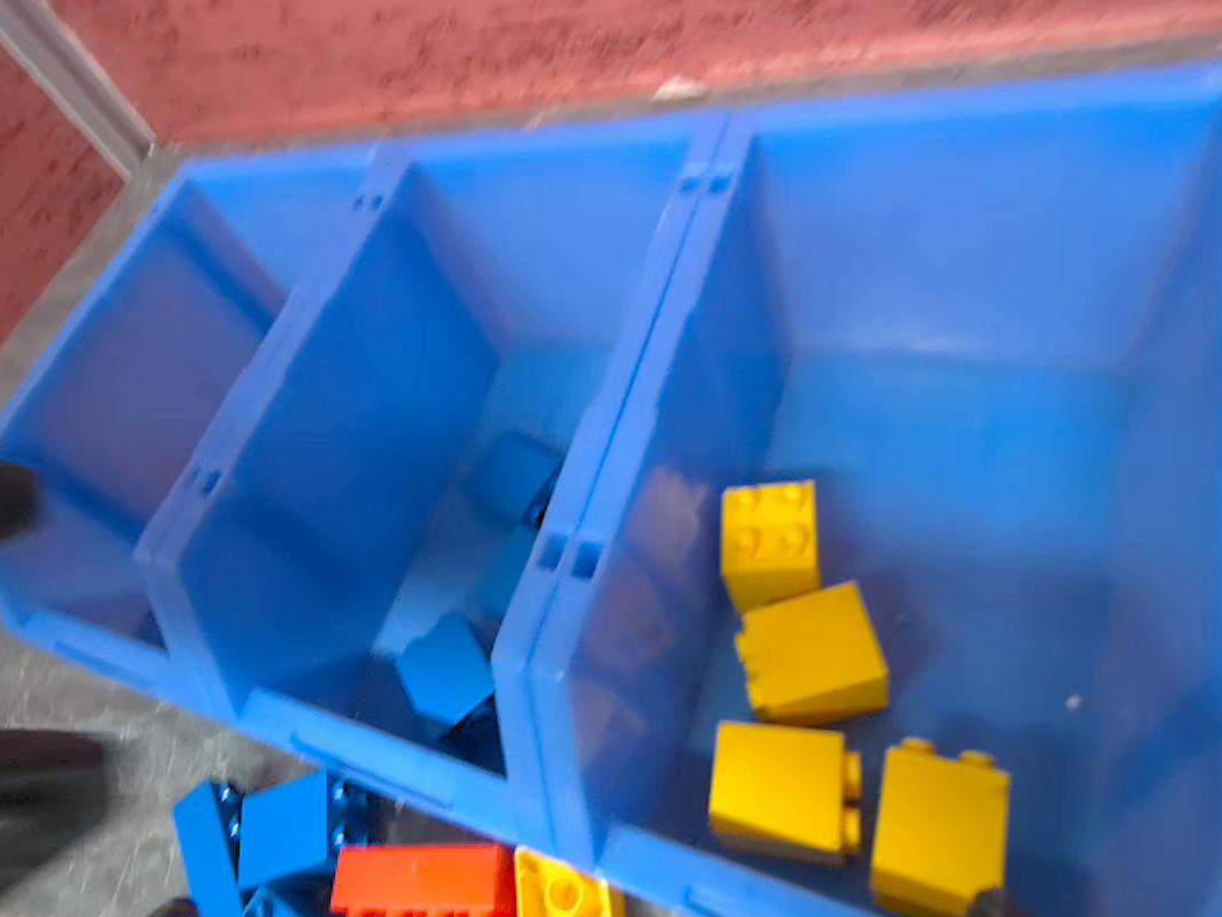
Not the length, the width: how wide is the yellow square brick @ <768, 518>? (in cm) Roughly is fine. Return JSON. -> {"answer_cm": 3}
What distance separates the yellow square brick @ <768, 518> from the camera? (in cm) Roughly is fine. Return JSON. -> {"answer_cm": 27}
